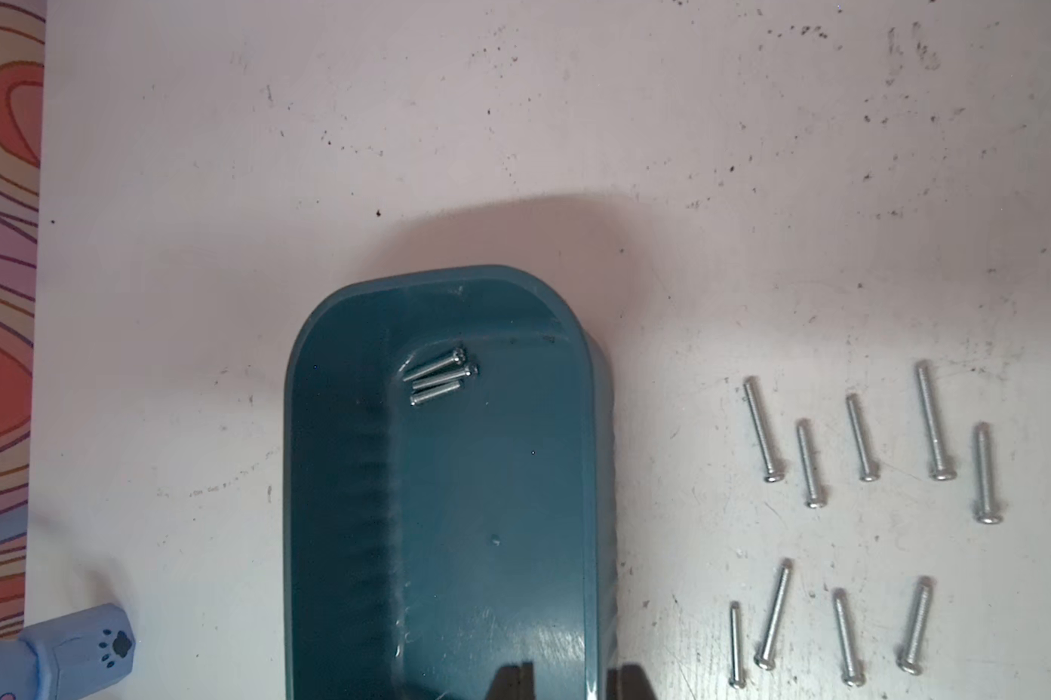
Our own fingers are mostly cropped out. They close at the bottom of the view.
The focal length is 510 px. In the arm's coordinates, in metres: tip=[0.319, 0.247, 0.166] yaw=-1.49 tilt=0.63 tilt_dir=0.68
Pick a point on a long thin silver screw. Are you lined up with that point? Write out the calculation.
Long thin silver screw: pixel (943, 471)
Going straight down, the gripper lands at: (710, 538)
Gap right in the image ≈ 0.092 m
Gap up in the image ≈ 0.033 m
Image right, in the arm's axes = (cos(yaw), sin(yaw)) = (cos(-1.49), sin(-1.49)) = (0.081, -0.997)
Image up, in the arm's axes = (-sin(yaw), cos(yaw)) = (0.997, 0.081)
Move = gap right × image right + gap up × image up = 0.092 × (0.081, -0.997) + 0.033 × (0.997, 0.081) = (0.040, -0.089) m
Target = tip + move = (0.319, 0.247) + (0.040, -0.089) = (0.359, 0.158) m
Length of the move = √(0.040² + (-0.089)²) = 0.098 m
Lined up (within 0.02 m)? 0.098 ≥ 0.02, so no
